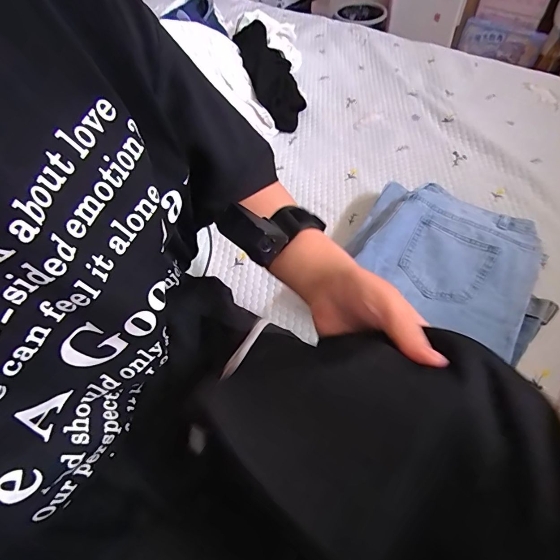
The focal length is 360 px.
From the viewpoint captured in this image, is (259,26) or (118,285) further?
(259,26)

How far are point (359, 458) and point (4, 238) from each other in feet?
0.745

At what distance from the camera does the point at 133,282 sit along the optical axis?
0.248 meters

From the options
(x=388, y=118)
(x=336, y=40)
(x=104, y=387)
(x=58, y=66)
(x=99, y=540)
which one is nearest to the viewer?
(x=58, y=66)

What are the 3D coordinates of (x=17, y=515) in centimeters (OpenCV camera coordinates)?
(-18.6, 16.6, 25.4)

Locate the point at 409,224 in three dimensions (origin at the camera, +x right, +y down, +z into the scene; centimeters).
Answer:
(20.6, -8.9, 57.0)

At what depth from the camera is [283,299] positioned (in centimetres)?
60.6

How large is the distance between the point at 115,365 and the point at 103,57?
0.692 ft

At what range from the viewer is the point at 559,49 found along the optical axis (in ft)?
4.244

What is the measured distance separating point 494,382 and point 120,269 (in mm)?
239

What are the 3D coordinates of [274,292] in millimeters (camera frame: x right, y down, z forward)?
(-9, 21, 615)

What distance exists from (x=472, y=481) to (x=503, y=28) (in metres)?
1.953

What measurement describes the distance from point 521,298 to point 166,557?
523 mm

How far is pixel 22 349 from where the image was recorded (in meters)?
0.214

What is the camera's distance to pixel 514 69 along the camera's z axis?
3.208 feet

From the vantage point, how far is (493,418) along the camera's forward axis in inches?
7.67

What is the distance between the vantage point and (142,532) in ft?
1.089

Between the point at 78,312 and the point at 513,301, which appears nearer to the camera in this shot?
the point at 78,312

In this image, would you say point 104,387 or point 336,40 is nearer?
point 104,387

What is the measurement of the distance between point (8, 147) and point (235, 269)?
474mm

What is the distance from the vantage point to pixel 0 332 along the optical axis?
19.9 centimetres

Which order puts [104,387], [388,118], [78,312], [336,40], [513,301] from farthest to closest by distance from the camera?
[336,40], [388,118], [513,301], [104,387], [78,312]

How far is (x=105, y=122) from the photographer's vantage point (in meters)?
0.217
